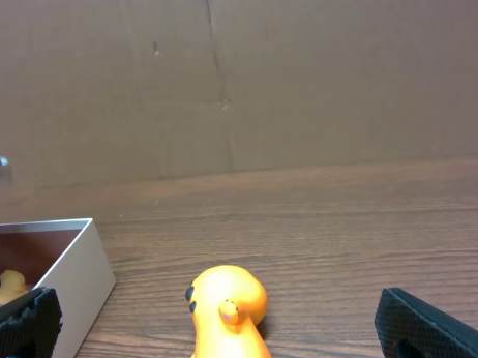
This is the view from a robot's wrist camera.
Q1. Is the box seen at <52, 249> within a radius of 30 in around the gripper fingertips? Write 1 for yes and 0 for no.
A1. 1

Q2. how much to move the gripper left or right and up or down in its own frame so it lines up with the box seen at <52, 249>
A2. 7.3 in left and 6.1 in down

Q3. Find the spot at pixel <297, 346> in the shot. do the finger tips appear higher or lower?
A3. higher

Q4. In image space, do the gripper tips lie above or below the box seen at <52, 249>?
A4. below

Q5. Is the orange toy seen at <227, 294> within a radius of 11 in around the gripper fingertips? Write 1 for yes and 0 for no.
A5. 1

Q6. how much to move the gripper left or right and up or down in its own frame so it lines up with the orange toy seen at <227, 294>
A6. 0.4 in right and 5.0 in down

